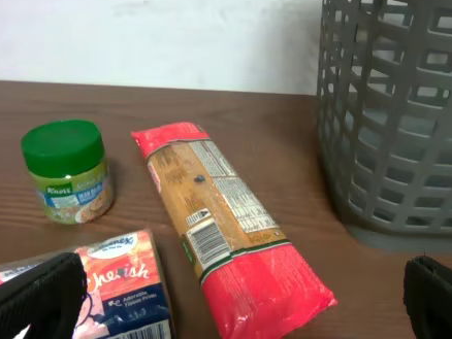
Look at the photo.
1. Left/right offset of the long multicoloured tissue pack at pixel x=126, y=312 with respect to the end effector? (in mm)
My estimate is 70 mm left.
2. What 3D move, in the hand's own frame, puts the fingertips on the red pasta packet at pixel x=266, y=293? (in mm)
16 mm right, 122 mm down and 100 mm forward in the hand's frame.
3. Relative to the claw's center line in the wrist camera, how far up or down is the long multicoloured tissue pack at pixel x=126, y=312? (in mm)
Offset is 101 mm down.
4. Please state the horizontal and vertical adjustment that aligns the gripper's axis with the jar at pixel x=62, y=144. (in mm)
Aligning the claw with the jar at pixel x=62, y=144 in the gripper's frame takes 159 mm left and 48 mm down.
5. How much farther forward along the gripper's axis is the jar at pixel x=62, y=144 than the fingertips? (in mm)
The jar at pixel x=62, y=144 is 193 mm ahead.
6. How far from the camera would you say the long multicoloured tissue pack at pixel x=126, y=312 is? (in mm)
The depth is 200 mm.
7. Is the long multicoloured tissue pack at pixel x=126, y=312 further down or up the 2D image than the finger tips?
The long multicoloured tissue pack at pixel x=126, y=312 is further down in the 2D image.
